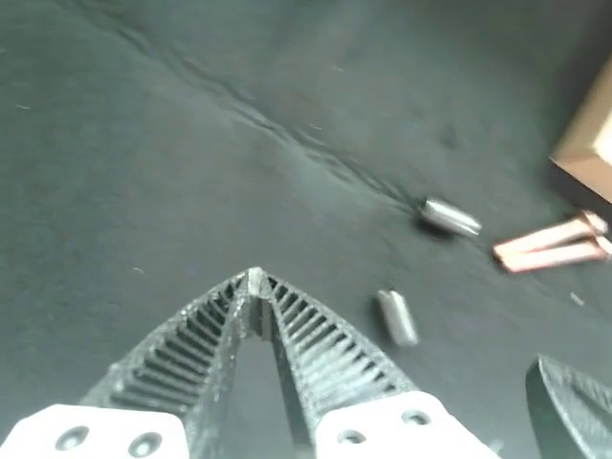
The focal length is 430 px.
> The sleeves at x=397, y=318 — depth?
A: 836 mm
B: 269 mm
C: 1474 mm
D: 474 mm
B
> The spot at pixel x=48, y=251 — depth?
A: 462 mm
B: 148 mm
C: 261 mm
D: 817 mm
C
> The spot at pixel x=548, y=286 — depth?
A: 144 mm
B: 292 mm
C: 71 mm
B
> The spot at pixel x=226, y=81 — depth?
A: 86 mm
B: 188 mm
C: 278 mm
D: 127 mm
C
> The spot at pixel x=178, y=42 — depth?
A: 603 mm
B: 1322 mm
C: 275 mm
C
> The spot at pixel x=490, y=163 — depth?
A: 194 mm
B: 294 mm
B
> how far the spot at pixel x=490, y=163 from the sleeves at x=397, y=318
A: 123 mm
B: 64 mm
A
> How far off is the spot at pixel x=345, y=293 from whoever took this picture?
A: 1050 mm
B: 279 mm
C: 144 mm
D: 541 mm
B
